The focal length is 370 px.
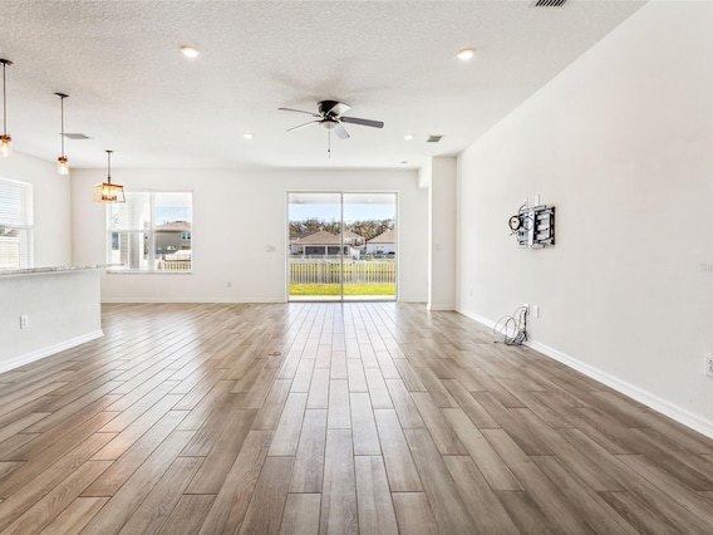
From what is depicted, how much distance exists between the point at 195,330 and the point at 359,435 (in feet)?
11.9

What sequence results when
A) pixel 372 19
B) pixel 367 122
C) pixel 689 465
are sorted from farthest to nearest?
pixel 367 122 > pixel 372 19 > pixel 689 465

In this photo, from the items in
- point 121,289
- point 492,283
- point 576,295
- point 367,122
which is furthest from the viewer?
point 121,289

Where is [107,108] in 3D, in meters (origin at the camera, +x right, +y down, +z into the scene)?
(-3.05, -1.94, 4.48)

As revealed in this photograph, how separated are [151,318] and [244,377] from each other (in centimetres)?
376

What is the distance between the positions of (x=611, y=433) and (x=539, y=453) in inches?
22.7

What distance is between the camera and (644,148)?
8.94ft

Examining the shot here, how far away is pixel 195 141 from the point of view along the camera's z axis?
588 cm

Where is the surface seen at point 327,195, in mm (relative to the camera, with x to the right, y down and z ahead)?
(-651, -1575, 8139)

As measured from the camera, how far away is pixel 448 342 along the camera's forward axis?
4474 millimetres

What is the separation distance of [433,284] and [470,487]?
5476mm

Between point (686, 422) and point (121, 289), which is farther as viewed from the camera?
point (121, 289)

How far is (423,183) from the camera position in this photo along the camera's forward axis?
25.3 feet

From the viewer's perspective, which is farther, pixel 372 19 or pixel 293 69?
pixel 293 69

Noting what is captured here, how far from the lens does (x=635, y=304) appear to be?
9.17 ft

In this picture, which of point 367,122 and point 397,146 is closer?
point 367,122

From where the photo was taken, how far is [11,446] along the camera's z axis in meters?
1.97

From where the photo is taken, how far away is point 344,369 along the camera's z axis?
11.1 feet

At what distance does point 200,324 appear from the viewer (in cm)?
551

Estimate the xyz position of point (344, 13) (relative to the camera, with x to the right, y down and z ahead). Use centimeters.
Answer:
(-9, -186, 273)

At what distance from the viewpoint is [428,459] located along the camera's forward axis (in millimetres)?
1915

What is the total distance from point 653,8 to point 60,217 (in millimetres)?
9571

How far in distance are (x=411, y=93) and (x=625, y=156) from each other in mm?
2203
